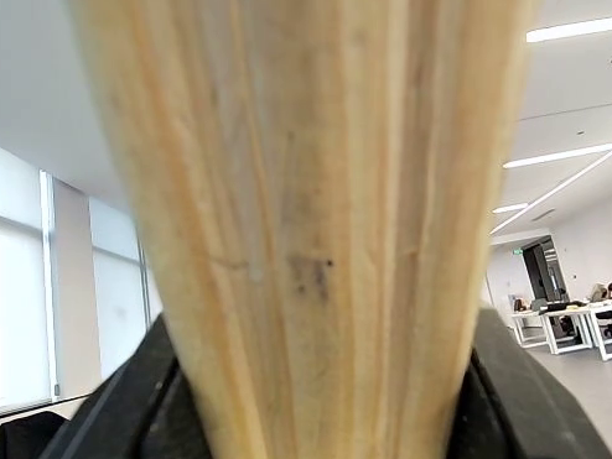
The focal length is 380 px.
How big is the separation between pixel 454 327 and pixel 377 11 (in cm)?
4.2

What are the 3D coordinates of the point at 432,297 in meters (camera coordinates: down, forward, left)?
(0.010, 0.053, -0.018)

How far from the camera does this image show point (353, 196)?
48 millimetres

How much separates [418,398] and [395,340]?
0.047 feet

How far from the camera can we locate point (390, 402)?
0.061 metres

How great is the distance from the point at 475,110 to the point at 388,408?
0.157 feet

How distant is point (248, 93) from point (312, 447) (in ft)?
0.188

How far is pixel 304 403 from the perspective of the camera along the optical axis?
5.9 cm

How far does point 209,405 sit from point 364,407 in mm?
27

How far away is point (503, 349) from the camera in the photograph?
60mm

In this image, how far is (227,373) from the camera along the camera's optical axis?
0.199 feet

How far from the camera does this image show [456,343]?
0.056m

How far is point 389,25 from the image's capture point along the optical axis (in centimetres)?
4.2

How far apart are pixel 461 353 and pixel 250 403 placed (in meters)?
0.036

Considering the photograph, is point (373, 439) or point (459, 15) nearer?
point (459, 15)

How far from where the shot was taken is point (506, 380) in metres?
0.055

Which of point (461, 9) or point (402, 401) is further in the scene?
point (402, 401)

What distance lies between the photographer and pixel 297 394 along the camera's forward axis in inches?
2.31

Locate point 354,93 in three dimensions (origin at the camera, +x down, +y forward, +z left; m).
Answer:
(-0.015, 0.044, -0.006)

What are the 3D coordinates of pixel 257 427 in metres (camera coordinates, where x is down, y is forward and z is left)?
(0.036, 0.065, 0.009)
